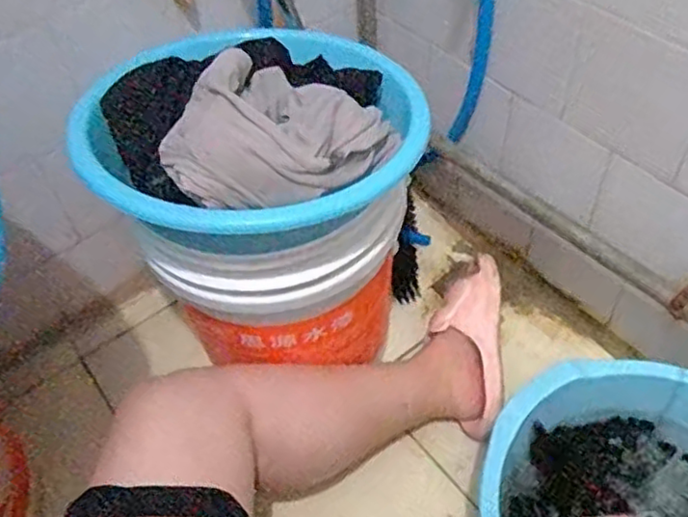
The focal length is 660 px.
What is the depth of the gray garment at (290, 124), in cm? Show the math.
Edges: (159, 145), (399, 145)
Physical size ~ 21.0 cm
Apparent size = 399 - 159 = 240 px
Distance = focal length * physical size / apparent size = 660 * 21.0 / 240 = 57.8 cm
